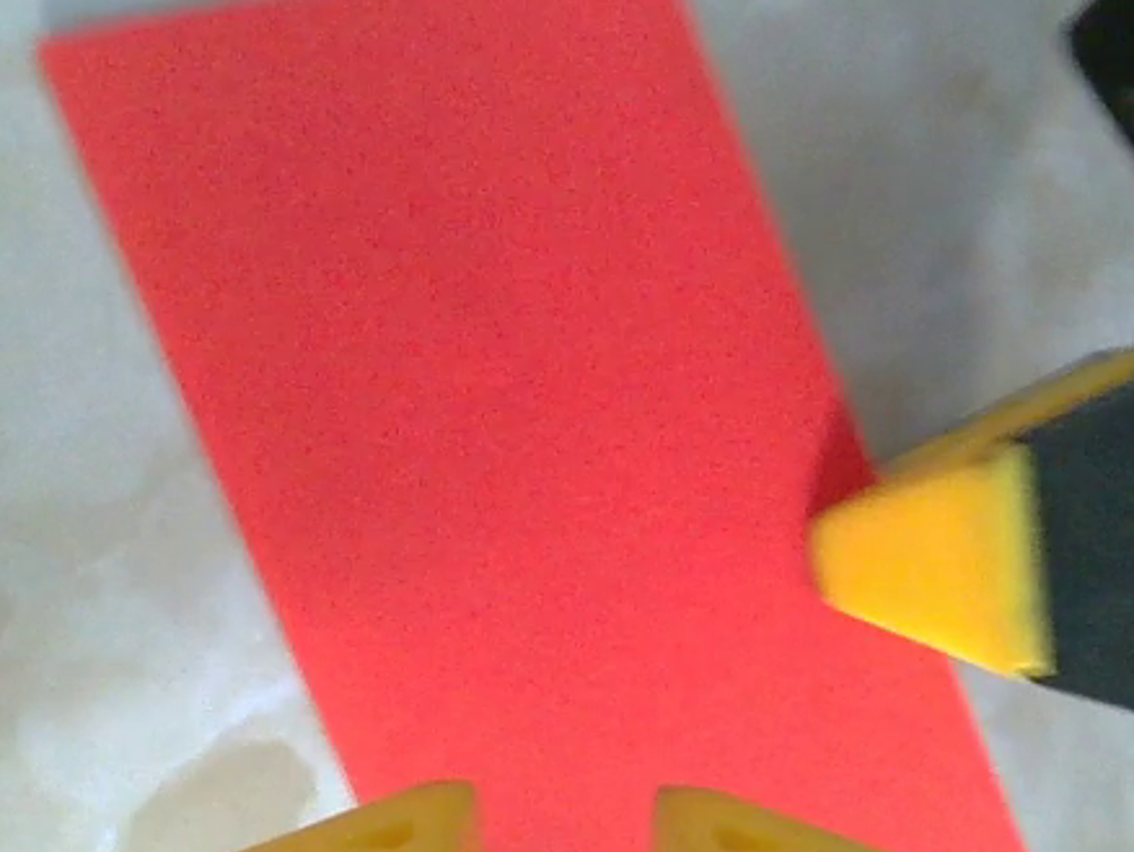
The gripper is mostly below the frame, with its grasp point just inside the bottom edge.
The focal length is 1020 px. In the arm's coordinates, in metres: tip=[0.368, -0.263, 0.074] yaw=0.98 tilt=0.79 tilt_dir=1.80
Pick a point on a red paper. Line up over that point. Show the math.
Red paper: pixel (467, 286)
Where the gripper would land: (329, 740)
Gap right in the picture ≈ 0.018 m
Gap up in the picture ≈ 0.066 m
Picture right, in the arm's axes = (cos(yaw), sin(yaw)) = (cos(0.98), sin(0.98)) = (0.557, 0.830)
Picture up, in the arm's axes = (-sin(yaw), cos(yaw)) = (-0.830, 0.557)
Move = gap right × picture right + gap up × picture up = 0.018 × (0.557, 0.830) + 0.066 × (-0.830, 0.557) = (-0.045, 0.052) m
Goal = tip + move = (0.368, -0.263) + (-0.045, 0.052) = (0.323, -0.211) m
Length of the move = √((-0.045)² + 0.052²) = 0.069 m
Already lined up (within 0.02 m)? 0.069 ≥ 0.02, so no
